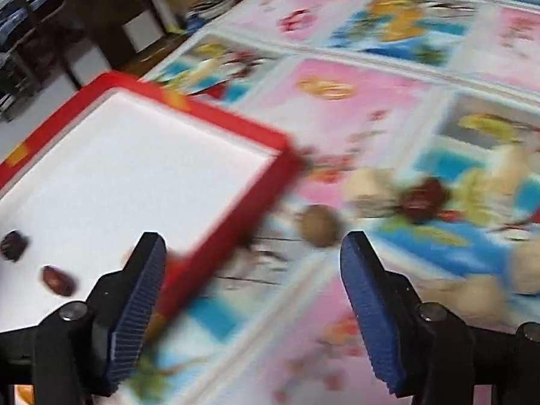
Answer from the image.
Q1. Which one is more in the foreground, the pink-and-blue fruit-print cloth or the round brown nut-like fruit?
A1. round brown nut-like fruit

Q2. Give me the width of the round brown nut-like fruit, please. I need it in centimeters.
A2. 2.2

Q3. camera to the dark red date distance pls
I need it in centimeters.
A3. 17.0

